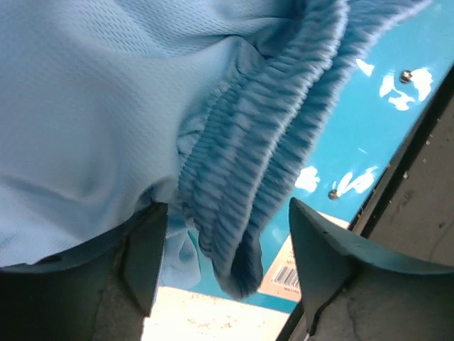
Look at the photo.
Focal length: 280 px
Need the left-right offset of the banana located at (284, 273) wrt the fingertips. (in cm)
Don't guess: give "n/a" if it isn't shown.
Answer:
n/a
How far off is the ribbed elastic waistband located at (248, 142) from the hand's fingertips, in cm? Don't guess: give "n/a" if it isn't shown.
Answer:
About 4.7 cm from the ribbed elastic waistband located at (248, 142).
